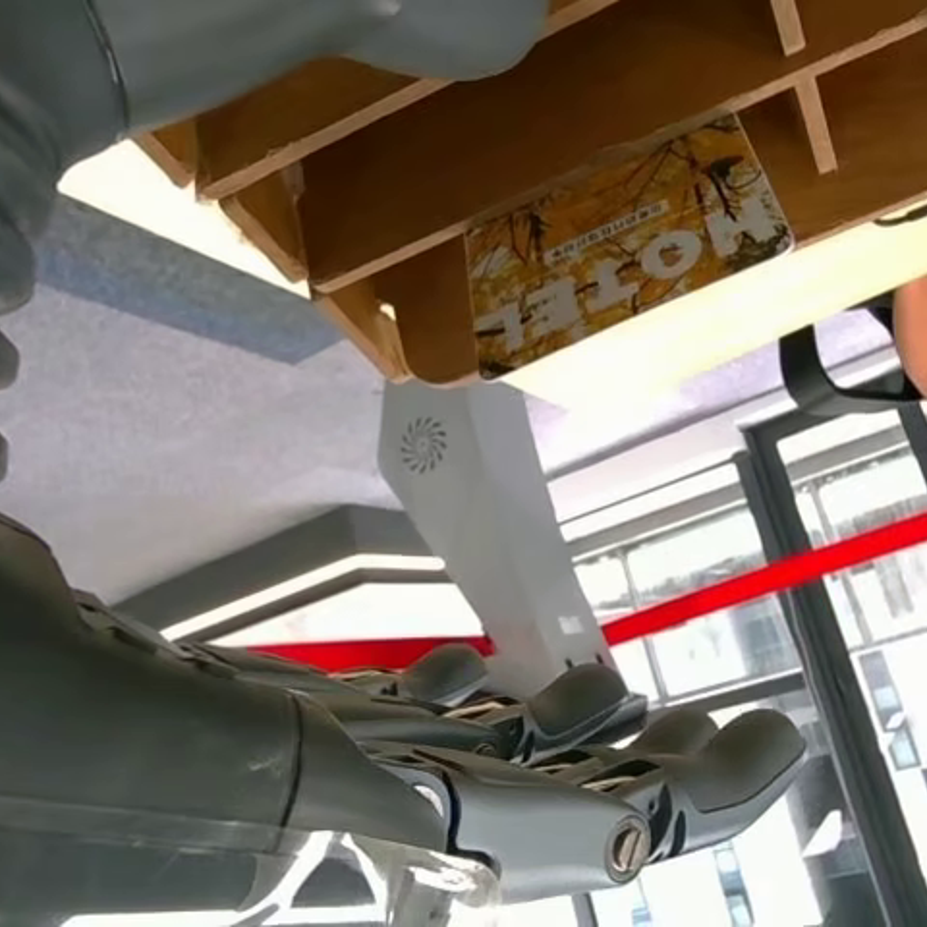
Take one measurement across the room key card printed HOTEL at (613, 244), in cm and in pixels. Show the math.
Physical size ≈ 5.5 cm
Endpoints: (471, 306), (765, 178)
Size in pixels = sqrt((765 - 471)^2 + (306 - 178)^2) = 321 px
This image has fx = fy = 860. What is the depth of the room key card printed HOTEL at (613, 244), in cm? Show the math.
Distance from the camera = focal length * physical size / size in pixels = 860 * 5.5 / 321 = 14.7 cm
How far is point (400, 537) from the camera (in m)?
3.481
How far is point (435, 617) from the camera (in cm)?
351.2
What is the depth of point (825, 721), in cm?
343.3
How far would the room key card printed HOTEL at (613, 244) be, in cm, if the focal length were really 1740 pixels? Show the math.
Distance from the camera = focal length * physical size / size in pixels = 1740 * 5.5 / 321 = 29.8 cm
